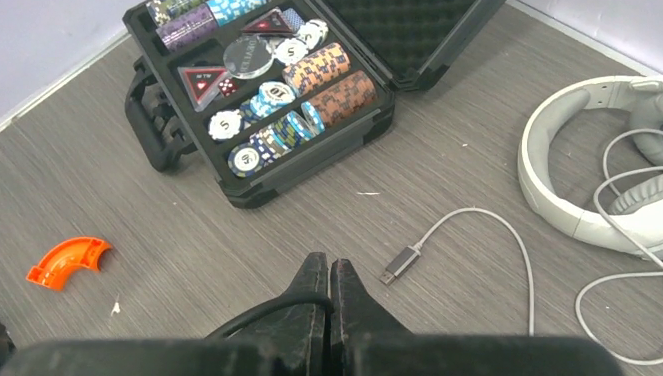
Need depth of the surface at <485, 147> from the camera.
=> 48.5 centimeters
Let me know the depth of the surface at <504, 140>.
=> 48.6 centimeters
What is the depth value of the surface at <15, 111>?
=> 63.4 centimeters
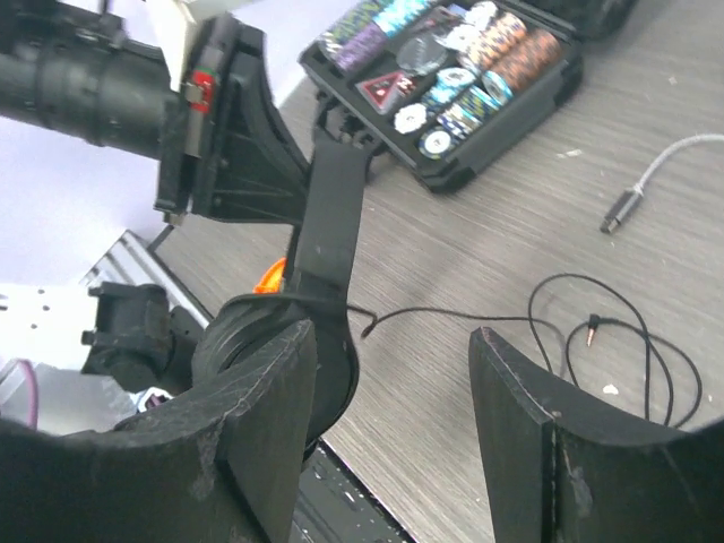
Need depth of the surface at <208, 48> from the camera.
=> 23.5 centimeters
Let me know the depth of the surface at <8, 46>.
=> 23.4 centimeters
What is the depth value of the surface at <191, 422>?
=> 7.7 centimeters
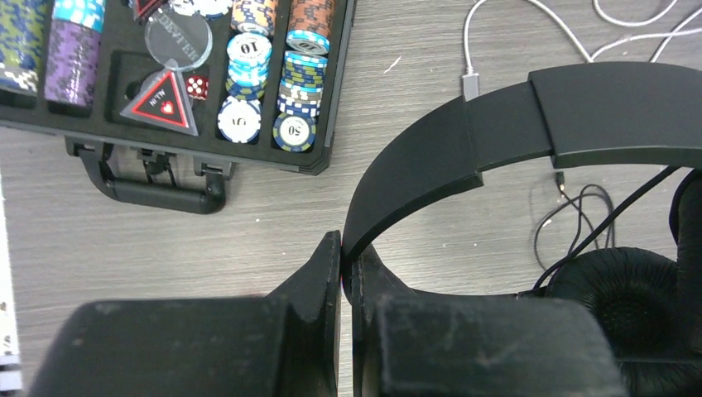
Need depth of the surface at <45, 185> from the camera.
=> 37.9 centimeters
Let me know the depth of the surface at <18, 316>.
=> 38.4 centimeters
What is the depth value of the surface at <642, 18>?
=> 38.7 centimeters
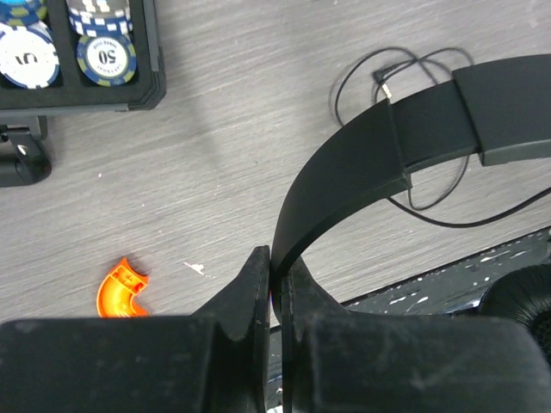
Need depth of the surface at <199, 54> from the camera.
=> 32.3 centimeters
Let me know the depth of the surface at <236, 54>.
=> 32.8 centimeters
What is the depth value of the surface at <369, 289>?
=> 43.1 centimeters
